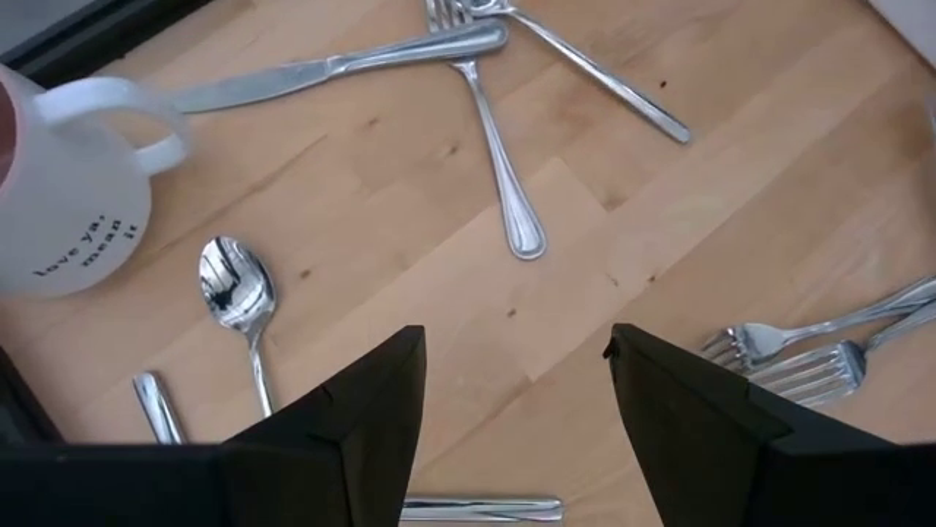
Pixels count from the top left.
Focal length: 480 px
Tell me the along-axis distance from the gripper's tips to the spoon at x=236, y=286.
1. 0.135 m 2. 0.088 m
1

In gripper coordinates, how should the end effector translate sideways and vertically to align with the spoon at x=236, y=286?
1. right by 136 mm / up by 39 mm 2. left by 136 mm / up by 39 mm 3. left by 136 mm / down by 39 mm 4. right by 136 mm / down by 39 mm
3

